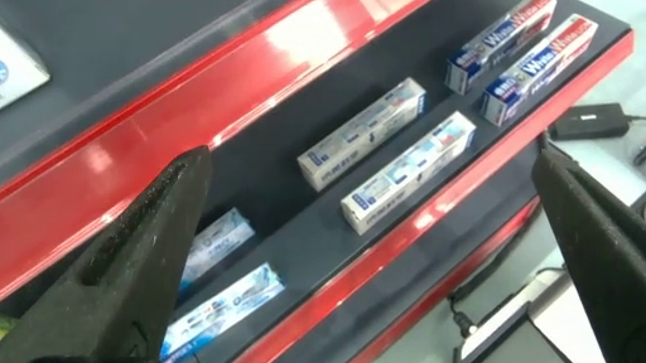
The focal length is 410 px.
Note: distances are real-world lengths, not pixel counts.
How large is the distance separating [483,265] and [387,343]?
0.33 meters

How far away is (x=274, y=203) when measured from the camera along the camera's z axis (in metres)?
0.63

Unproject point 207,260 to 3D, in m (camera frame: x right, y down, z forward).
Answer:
(-0.160, 0.110, 0.579)

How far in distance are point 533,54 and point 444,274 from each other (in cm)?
51.8

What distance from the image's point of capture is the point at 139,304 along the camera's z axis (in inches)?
3.27

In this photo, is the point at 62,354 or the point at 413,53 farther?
the point at 413,53

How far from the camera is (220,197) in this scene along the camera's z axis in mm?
638

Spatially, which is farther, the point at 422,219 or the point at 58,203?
the point at 422,219

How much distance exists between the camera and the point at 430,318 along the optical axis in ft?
3.31

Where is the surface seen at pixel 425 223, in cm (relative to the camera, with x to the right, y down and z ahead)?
(15.5, 6.4, 61.2)

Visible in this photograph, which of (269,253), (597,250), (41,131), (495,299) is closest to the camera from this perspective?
(597,250)

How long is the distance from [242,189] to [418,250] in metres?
0.50

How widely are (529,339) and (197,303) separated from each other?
44.2cm

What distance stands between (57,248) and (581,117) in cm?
135.9

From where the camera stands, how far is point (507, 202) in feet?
3.28

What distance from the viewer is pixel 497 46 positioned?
661 mm

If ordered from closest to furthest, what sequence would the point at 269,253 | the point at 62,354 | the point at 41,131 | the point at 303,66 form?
the point at 62,354, the point at 41,131, the point at 303,66, the point at 269,253

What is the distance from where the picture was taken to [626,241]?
0.09 m

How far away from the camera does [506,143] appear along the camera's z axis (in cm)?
64.1

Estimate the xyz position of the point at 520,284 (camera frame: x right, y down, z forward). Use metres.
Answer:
(0.505, 0.263, 1.025)

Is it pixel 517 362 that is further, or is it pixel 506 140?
pixel 506 140

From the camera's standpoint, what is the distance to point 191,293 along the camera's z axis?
22.70 inches

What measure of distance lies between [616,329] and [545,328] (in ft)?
0.62
